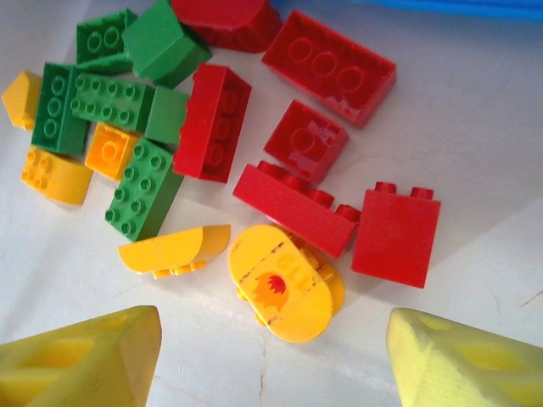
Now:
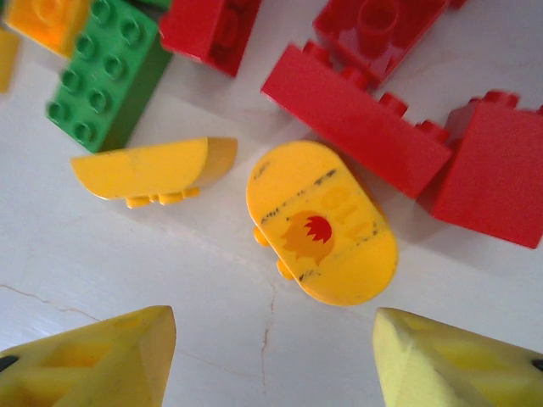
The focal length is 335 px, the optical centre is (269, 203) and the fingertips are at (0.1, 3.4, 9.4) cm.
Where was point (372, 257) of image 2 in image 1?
[314, 302]
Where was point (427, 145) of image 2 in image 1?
[340, 221]
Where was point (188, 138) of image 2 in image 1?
[191, 228]
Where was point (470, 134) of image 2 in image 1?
[365, 212]
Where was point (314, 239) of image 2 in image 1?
[274, 292]
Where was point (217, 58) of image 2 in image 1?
[210, 173]
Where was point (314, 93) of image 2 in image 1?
[265, 193]
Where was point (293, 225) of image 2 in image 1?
[260, 282]
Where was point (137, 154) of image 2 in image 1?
[159, 241]
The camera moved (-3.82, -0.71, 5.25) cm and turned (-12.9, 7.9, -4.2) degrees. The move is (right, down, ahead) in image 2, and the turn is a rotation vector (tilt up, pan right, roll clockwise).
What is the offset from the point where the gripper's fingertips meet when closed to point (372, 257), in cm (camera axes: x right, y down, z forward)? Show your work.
Match in image 1: (314, 302)
Lens distortion: small
Without the rotation = (314, 302) rotated by (12.9, -7.9, 4.2) degrees = (262, 225)
Parallax in x = 262 − 372 = -110 px
Pixels from centre = 262 − 269 = -7 px
Depth = (focal length × move right − pixels from centre × move ahead) ÷ parallax = (335 × (-3.82) − (-7) × 5.25) ÷ (-110) = (-1279.7 − (-36.75)) ÷ (-110) = -1242.95 ÷ (-110) = 11.3 cm
Right of the camera = (x − centre x) × depth ÷ focal length = (372 − 269) × 11.3 ÷ 335 = 3.5 cm
Down from the camera = (y − centre y) × depth ÷ focal length = (257 − 203) × 11.3 ÷ 335 = 1.8 cm
From the fingertips = (right, down, depth) − fingertips = (3.5, 1.8, 11.3) − (0.1, 3.4, 9.4) = (3.4, -1.6, 1.9) cm
Between the fingers? no
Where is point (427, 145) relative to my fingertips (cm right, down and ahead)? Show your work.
Match in image 1: (340, 221)
Lens distortion: small
Without the rotation = (340, 221) rotated by (12.9, -7.9, 4.2) degrees = (294, 149)
Parallax in x = 294 − 427 = -133 px
Pixels from centre = 294 − 269 = 25 px
Depth = (focal length × move right − pixels from centre × move ahead) ÷ parallax = (335 × (-3.82) − 25 × 5.25) ÷ (-133) = (-1279.7 − 131.25) ÷ (-133) = -1410.95 ÷ (-133) = 10.6 cm
Right of the camera = (x − centre x) × depth ÷ focal length = (427 − 269) × 10.6 ÷ 335 = 5.0 cm
Down from the camera = (y − centre y) × depth ÷ focal length = (145 − 203) × 10.6 ÷ 335 = -1.8 cm
From the fingertips = (right, down, depth) − fingertips = (5.0, -1.8, 10.6) − (0.1, 3.4, 9.4) = (4.9, -5.2, 1.2) cm
Between the fingers? no
